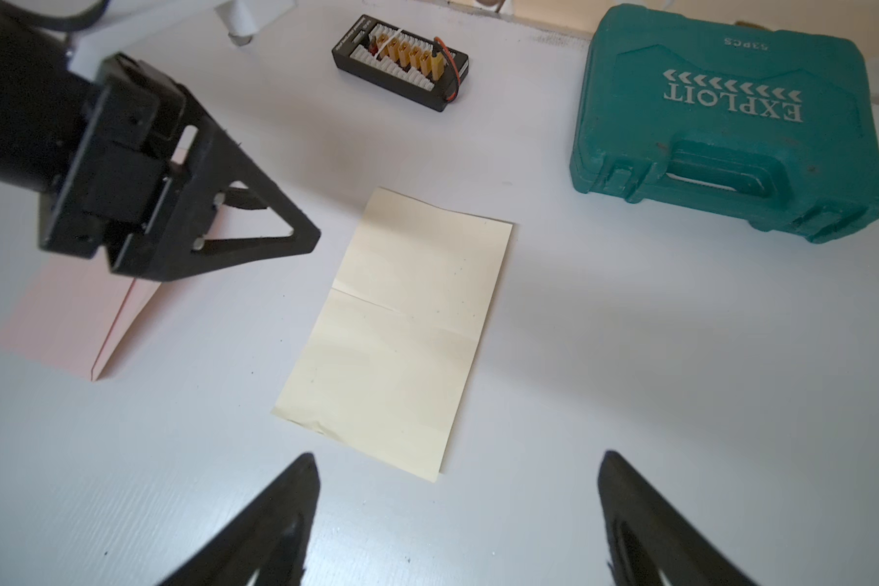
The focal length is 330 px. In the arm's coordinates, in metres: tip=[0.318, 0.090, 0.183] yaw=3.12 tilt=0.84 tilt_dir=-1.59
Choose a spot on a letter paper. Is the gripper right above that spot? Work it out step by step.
Letter paper: at (404, 330)
Spot straight below the gripper: (454, 446)
Error right in the picture ≈ -0.044 m
Error up in the picture ≈ 0.085 m
Picture right, in the arm's axes = (cos(yaw), sin(yaw)) = (cos(3.12), sin(3.12)) = (-1.000, 0.022)
Picture up, in the arm's axes = (-sin(yaw), cos(yaw)) = (-0.022, -1.000)
Move = error right × picture right + error up × picture up = -0.044 × (-1.000, 0.022) + 0.085 × (-0.022, -1.000) = (0.042, -0.086) m
Goal = tip + move = (0.318, 0.090) + (0.042, -0.086) = (0.360, 0.004) m
Distance to move = √(0.042² + (-0.086)²) = 0.096 m
Lined up (within 0.02 m)? 0.096 ≥ 0.02, so no
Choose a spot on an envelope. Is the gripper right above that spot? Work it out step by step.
Envelope: at (65, 321)
Spot straight below the gripper: (454, 446)
Error right in the picture ≈ -0.350 m
Error up in the picture ≈ 0.093 m
Picture right, in the arm's axes = (cos(yaw), sin(yaw)) = (cos(3.12), sin(3.12)) = (-1.000, 0.022)
Picture up, in the arm's axes = (-sin(yaw), cos(yaw)) = (-0.022, -1.000)
Move = error right × picture right + error up × picture up = -0.350 × (-1.000, 0.022) + 0.093 × (-0.022, -1.000) = (0.348, -0.101) m
Goal = tip + move = (0.318, 0.090) + (0.348, -0.101) = (0.666, -0.011) m
Distance to move = √(0.348² + (-0.101)²) = 0.362 m
Lined up (within 0.02 m)? 0.362 ≥ 0.02, so no
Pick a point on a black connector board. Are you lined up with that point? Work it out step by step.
Black connector board: at (399, 62)
Spot straight below the gripper: (454, 446)
Error right in the picture ≈ -0.063 m
Error up in the picture ≈ 0.371 m
Picture right, in the arm's axes = (cos(yaw), sin(yaw)) = (cos(3.12), sin(3.12)) = (-1.000, 0.022)
Picture up, in the arm's axes = (-sin(yaw), cos(yaw)) = (-0.022, -1.000)
Move = error right × picture right + error up × picture up = -0.063 × (-1.000, 0.022) + 0.371 × (-0.022, -1.000) = (0.055, -0.372) m
Goal = tip + move = (0.318, 0.090) + (0.055, -0.372) = (0.373, -0.282) m
Distance to move = √(0.055² + (-0.372)²) = 0.376 m
Lined up (within 0.02 m)? 0.376 ≥ 0.02, so no
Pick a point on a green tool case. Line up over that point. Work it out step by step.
Green tool case: at (729, 128)
Spot straight below the gripper: (454, 446)
Error right in the picture ≈ 0.230 m
Error up in the picture ≈ 0.231 m
Picture right, in the arm's axes = (cos(yaw), sin(yaw)) = (cos(3.12), sin(3.12)) = (-1.000, 0.022)
Picture up, in the arm's axes = (-sin(yaw), cos(yaw)) = (-0.022, -1.000)
Move = error right × picture right + error up × picture up = 0.230 × (-1.000, 0.022) + 0.231 × (-0.022, -1.000) = (-0.235, -0.226) m
Goal = tip + move = (0.318, 0.090) + (-0.235, -0.226) = (0.083, -0.136) m
Distance to move = √((-0.235)² + (-0.226)²) = 0.326 m
Already lined up (within 0.02 m)? 0.326 ≥ 0.02, so no
